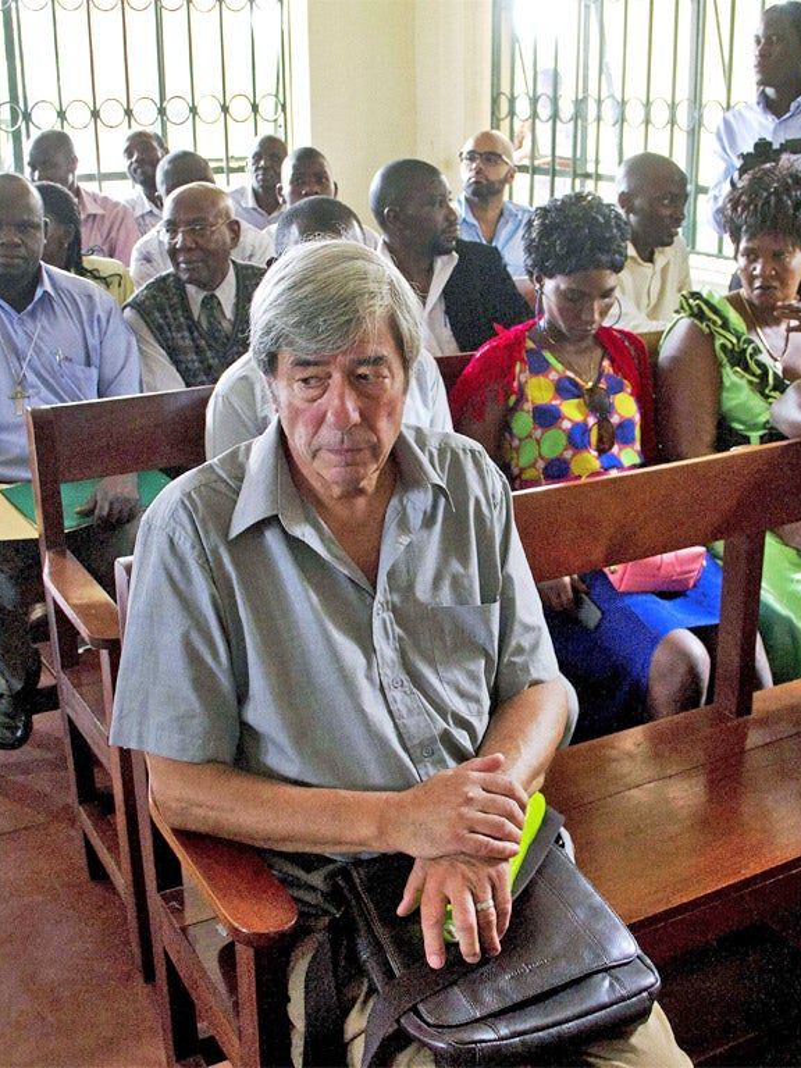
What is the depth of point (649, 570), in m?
2.582
